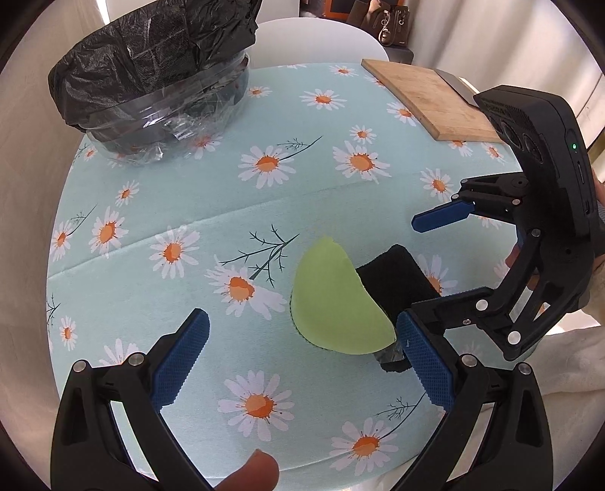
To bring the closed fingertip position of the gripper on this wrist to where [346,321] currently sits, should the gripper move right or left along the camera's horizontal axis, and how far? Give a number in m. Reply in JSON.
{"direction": "right", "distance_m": 0.021}

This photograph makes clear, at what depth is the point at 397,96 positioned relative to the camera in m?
0.319

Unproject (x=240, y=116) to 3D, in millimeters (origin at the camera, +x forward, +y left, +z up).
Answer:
(271, 82, 173)

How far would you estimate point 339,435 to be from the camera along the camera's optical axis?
0.465 ft

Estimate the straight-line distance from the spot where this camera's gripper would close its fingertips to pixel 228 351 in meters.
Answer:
0.084

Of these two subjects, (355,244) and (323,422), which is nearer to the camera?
(323,422)

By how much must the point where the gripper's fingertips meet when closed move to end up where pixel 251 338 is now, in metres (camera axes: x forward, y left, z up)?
(0.041, 0.040, -0.039)

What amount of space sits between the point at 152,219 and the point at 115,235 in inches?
2.08

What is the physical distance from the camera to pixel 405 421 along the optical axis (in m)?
0.146

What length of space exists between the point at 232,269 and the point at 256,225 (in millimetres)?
46

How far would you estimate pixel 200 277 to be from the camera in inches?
7.38

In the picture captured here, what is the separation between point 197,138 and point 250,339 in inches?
8.78

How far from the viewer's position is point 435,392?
6.4 cm

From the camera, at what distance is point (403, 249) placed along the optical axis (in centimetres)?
16.5

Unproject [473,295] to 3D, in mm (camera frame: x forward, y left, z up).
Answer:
(99, -93, -27)

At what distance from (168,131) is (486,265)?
37.8cm

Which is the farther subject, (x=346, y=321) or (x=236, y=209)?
(x=236, y=209)

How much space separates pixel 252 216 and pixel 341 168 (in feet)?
0.361

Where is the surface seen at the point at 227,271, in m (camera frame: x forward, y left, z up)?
(0.191, 0.063, -0.022)

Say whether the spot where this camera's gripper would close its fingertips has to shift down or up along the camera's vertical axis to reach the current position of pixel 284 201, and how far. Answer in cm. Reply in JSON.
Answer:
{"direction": "up", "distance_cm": 7.8}

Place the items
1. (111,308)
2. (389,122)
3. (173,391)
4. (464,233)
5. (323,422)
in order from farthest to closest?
(389,122), (464,233), (111,308), (323,422), (173,391)

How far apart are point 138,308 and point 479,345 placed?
1.108 ft

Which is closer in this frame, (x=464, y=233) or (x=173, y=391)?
(x=173, y=391)

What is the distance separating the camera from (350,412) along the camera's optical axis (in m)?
0.151

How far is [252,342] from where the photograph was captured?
0.558 ft

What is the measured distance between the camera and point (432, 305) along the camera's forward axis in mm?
118

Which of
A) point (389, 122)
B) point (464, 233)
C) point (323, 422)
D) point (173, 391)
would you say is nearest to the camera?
point (173, 391)
